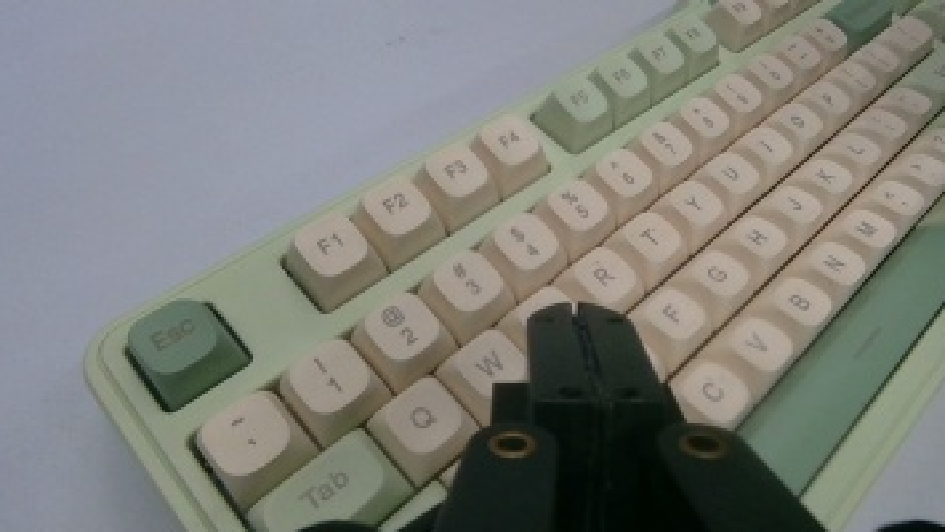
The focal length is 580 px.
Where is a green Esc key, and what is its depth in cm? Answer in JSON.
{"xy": [187, 352], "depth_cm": 11.8}
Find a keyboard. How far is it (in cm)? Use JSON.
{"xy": [778, 182], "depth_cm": 17.8}
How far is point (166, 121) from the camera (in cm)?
20.9
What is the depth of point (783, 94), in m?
0.19
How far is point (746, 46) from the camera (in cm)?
20.9
